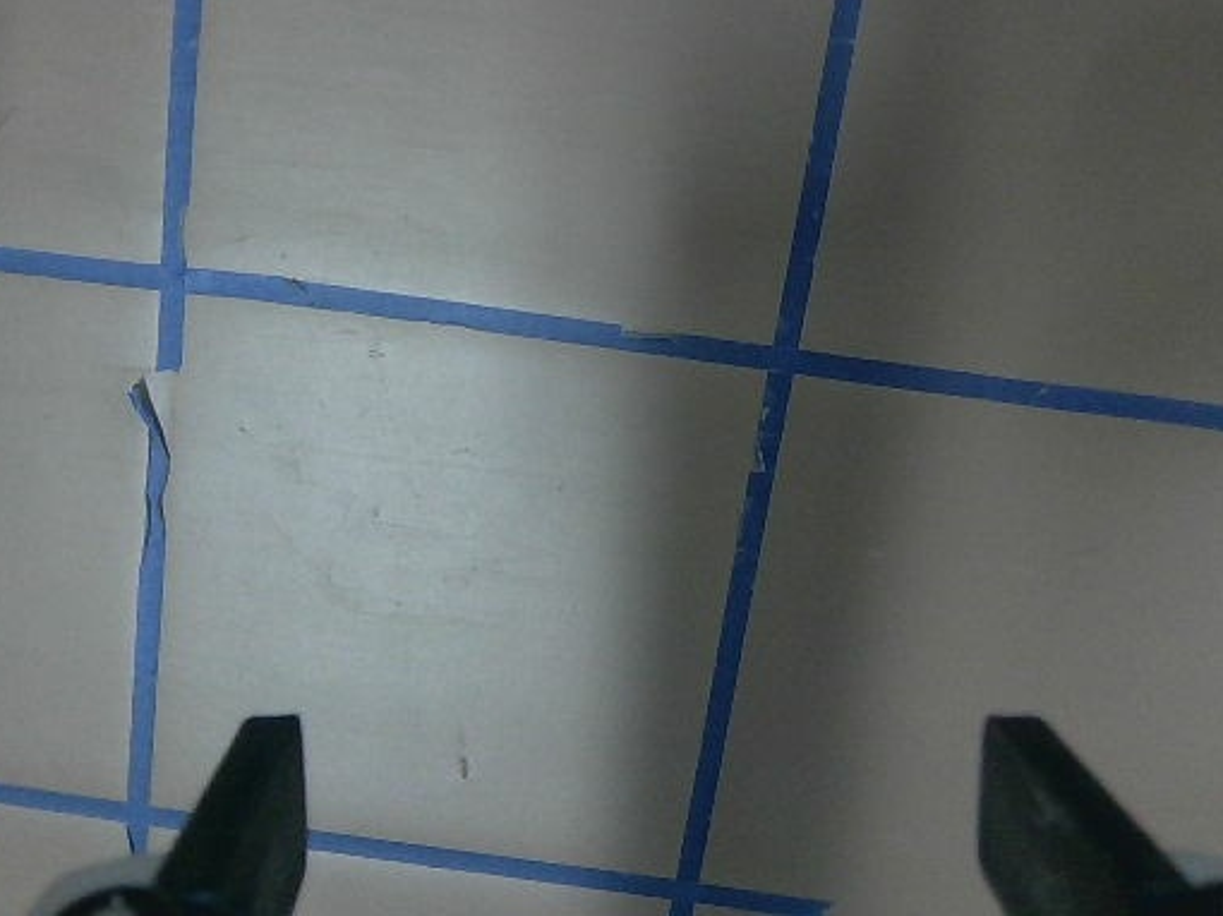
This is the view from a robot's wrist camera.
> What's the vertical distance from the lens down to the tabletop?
17 inches
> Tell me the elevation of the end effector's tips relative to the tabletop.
11 inches
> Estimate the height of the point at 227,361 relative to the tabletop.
0 inches
